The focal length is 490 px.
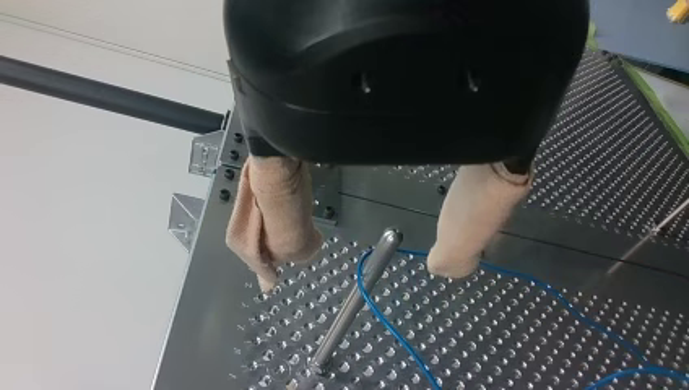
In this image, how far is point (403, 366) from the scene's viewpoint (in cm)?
40.8

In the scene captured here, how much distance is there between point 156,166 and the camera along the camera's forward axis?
4.602 ft

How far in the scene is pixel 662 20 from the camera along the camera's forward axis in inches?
52.15

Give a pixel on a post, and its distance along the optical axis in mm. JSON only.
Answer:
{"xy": [350, 311], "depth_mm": 325}

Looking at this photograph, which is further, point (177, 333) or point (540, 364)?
point (540, 364)

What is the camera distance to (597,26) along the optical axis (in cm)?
123.1

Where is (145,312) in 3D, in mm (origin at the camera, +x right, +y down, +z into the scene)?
(-447, 224, 1083)

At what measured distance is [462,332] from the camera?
451 millimetres

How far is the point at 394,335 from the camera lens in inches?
16.59

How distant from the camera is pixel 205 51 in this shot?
5.658ft

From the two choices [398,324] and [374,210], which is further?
[374,210]

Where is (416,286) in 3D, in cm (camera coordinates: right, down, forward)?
(6.3, 7.3, 47.0)

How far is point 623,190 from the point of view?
736 millimetres

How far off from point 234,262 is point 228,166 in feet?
0.393

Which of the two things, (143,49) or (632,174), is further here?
(143,49)

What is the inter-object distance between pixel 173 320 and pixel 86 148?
1.181 metres

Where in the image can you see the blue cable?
(387, 322)

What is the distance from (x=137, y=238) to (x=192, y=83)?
0.715 meters

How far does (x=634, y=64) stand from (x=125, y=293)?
1.303 meters

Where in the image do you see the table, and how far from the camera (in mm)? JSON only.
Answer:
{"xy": [506, 342], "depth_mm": 458}
